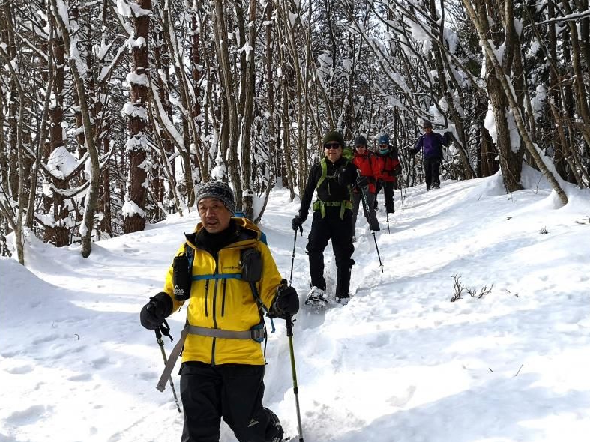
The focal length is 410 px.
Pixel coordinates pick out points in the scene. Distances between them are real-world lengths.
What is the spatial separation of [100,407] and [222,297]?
1530 mm

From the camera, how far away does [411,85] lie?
16901mm

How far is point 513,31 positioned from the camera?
6885 millimetres

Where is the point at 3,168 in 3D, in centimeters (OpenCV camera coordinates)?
(-401, -72, 562)

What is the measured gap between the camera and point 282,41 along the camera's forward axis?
419 inches

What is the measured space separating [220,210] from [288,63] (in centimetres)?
1263

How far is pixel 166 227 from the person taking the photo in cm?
858

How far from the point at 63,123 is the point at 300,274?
1067 cm

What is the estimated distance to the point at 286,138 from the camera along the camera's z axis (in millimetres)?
12316

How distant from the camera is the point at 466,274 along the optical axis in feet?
15.5

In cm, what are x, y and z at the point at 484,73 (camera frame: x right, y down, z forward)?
(363, -283, 783)

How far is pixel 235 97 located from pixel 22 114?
320 centimetres

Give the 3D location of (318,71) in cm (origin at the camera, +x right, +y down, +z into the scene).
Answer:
(86, -537, 1469)

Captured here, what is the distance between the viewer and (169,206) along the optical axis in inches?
836

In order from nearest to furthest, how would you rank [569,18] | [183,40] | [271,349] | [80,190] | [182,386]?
[182,386] < [271,349] < [569,18] < [80,190] < [183,40]

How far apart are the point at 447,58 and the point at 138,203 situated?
8153mm

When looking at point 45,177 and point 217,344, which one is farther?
point 45,177

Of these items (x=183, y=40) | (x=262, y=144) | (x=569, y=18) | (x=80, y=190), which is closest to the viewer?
(x=569, y=18)

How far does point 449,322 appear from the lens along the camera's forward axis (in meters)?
3.63

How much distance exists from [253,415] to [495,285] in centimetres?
288

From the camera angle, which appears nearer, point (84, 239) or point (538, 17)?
point (84, 239)

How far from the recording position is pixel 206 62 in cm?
897

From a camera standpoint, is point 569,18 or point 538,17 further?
point 538,17
